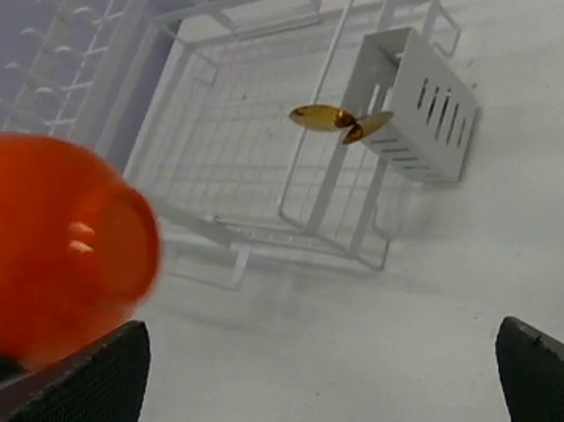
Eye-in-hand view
[INFO] tool tip to the grey cutlery caddy at (x=419, y=103) (cm): 35
